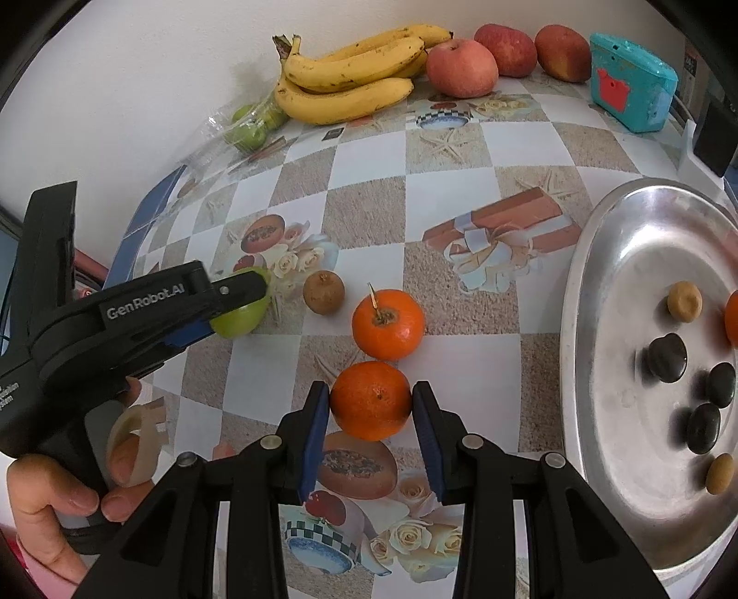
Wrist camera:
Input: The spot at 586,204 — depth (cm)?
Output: approx. 13.4 centimeters
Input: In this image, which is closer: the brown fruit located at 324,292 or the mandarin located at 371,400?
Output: the mandarin
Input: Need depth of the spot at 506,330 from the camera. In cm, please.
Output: approx. 13.6 centimeters
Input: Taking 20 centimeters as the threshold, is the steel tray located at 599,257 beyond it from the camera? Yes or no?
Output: no
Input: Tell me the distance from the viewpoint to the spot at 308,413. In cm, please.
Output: approx. 9.5 centimeters
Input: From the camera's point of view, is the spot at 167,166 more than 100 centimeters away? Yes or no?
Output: no
